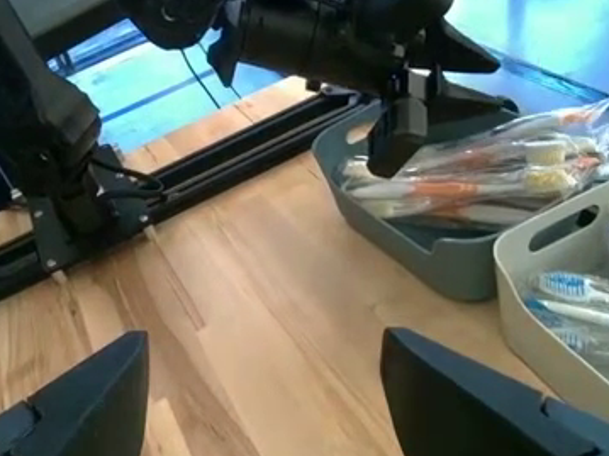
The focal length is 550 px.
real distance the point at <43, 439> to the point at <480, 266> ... 0.4 meters.
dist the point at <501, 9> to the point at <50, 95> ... 2.8 meters.
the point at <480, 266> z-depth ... 0.4 meters.
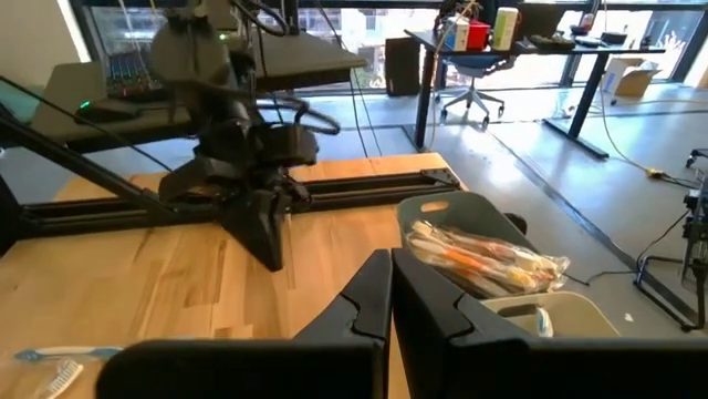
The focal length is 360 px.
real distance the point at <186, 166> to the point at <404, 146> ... 2.5 meters.
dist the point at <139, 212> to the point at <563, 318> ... 0.6 meters.
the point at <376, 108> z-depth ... 3.5 meters.
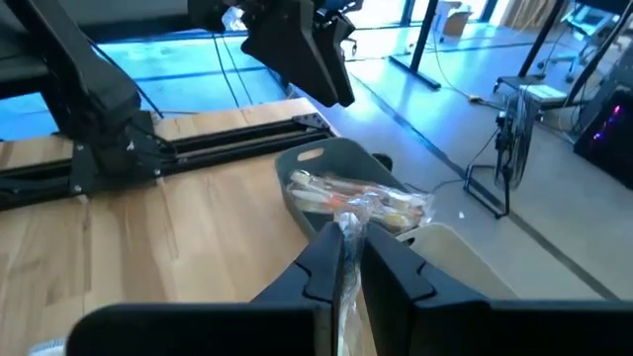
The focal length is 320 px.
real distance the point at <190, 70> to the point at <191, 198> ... 2.6 meters.
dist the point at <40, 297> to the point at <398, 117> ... 2.4 meters.
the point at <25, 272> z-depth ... 0.4 meters.
